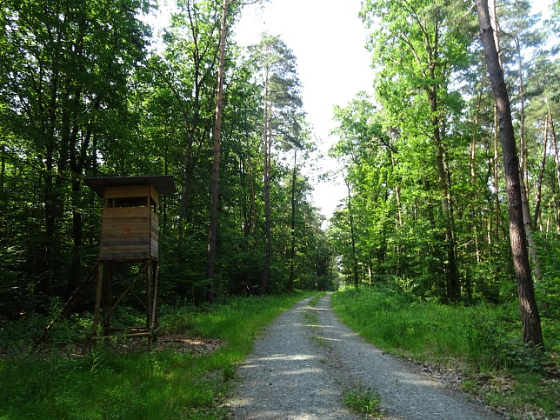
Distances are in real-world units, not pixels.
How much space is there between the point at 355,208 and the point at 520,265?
84.2 feet

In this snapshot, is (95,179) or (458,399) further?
(95,179)

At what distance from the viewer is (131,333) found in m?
9.70

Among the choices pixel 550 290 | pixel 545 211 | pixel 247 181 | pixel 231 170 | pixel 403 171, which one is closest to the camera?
pixel 550 290

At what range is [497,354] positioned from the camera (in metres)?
6.43

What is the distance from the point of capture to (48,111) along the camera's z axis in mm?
12820

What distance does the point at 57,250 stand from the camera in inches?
500

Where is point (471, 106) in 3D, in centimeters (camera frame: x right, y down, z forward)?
(1317, -711, 2258)

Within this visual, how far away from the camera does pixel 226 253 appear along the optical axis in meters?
21.2

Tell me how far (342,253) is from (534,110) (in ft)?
70.5

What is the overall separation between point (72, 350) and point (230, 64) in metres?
17.0

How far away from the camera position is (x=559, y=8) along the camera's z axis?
1323cm

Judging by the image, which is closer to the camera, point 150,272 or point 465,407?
point 465,407

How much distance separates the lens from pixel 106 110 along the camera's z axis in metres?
13.8

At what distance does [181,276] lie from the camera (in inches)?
639

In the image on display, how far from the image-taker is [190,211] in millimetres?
22016

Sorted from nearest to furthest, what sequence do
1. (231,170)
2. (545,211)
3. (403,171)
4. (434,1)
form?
(434,1)
(403,171)
(231,170)
(545,211)

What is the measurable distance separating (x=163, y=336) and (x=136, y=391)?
538 centimetres

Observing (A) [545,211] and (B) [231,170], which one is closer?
(B) [231,170]

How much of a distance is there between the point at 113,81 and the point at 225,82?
24.7 feet

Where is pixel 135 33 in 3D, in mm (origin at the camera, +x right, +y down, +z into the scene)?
(-6845, -8345, 15539)

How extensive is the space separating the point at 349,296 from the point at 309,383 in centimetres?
1915

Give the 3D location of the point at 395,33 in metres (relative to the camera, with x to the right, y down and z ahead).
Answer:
(5.89, -9.03, 16.81)
